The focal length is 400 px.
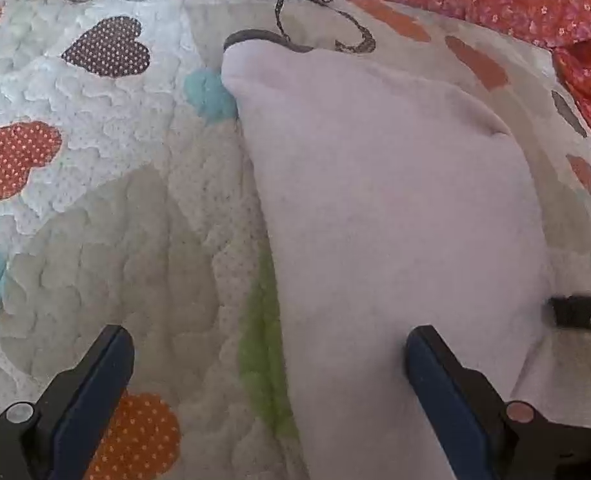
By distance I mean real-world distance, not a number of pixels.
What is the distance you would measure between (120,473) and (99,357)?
8.0cm

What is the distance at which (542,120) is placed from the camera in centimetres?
39.4

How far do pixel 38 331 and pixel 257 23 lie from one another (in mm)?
298

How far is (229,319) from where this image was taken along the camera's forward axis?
0.18 metres

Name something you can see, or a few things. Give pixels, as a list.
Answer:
- pale pink garment (391, 241)

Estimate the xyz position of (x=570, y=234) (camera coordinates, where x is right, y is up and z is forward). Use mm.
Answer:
(265, 2, 315)

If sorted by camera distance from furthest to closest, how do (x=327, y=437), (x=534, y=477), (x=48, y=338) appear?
(x=48, y=338) → (x=327, y=437) → (x=534, y=477)

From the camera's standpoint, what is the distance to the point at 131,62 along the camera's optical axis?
0.26 m

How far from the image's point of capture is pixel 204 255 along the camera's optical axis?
0.652 feet

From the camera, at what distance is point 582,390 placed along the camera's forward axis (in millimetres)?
224

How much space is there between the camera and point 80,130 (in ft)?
0.71

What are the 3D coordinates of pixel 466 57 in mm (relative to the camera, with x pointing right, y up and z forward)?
(204, 211, 400)

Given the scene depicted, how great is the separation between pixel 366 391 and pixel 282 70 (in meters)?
0.20

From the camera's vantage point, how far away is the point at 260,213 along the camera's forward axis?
0.22 metres

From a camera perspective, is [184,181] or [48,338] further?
[184,181]

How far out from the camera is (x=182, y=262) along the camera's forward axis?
0.636 feet

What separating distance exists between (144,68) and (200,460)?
25.6 centimetres

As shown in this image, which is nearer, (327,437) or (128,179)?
(327,437)
